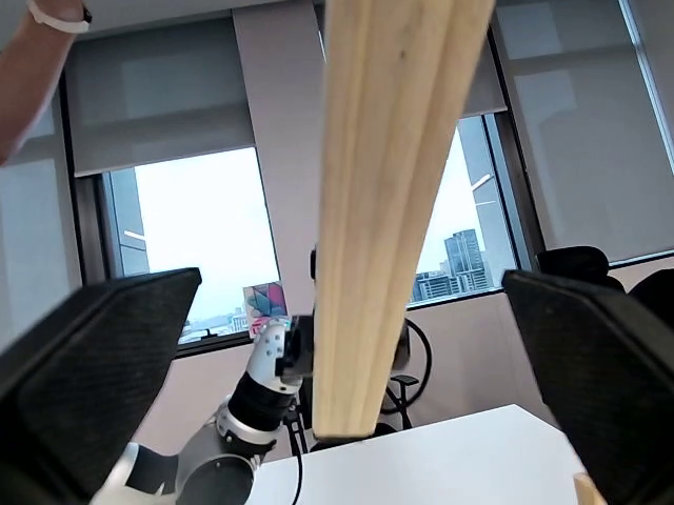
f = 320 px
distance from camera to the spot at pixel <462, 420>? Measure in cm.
~80.4 cm.
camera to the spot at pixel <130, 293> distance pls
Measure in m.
~0.066 m.
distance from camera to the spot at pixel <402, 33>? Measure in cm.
~7.9 cm.
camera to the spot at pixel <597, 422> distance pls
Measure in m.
~0.061 m.
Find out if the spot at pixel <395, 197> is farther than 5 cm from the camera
Yes.
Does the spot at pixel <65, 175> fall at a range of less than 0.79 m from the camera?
No.
